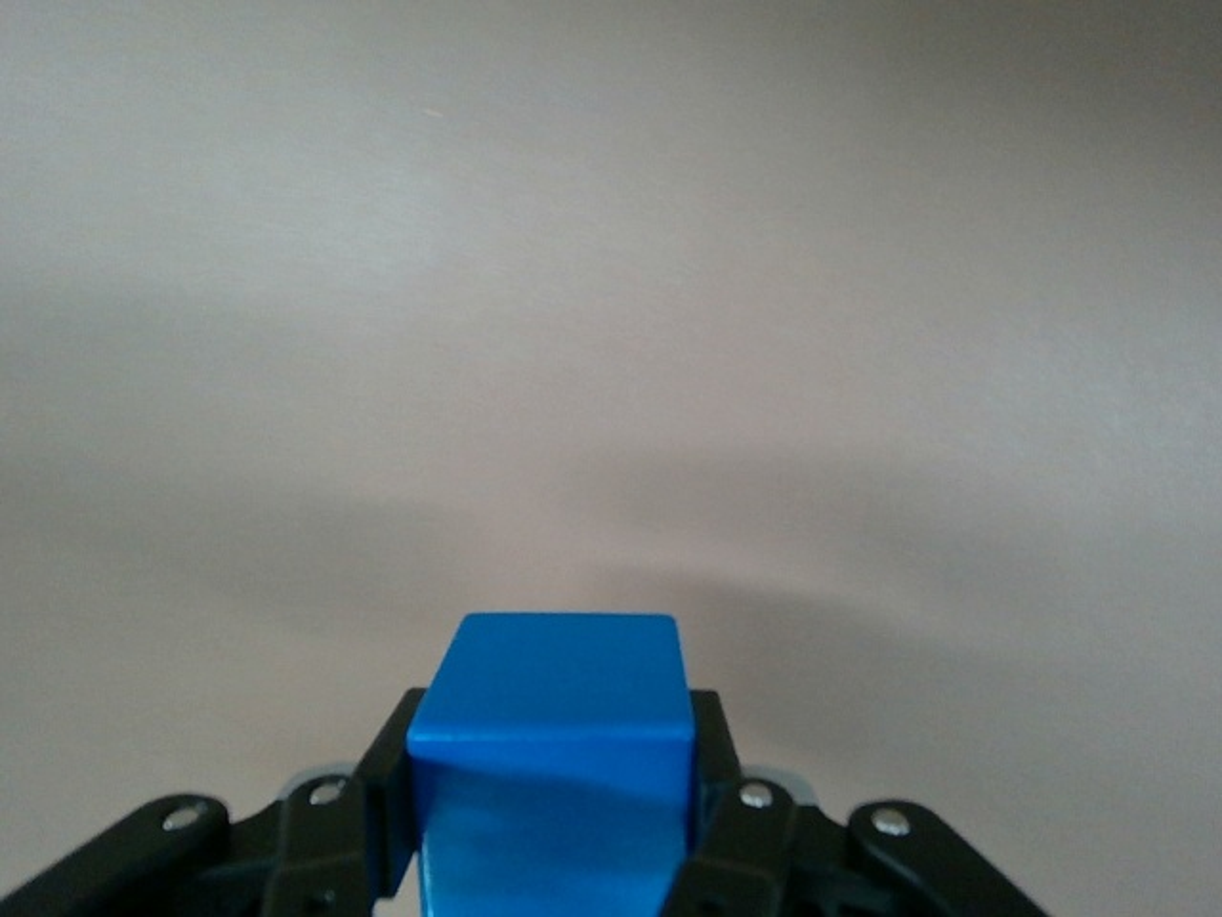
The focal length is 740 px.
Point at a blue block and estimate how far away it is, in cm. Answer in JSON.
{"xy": [554, 726], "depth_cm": 12.7}
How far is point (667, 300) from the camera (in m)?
0.288
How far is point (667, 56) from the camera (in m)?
0.274
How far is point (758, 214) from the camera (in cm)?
28.1
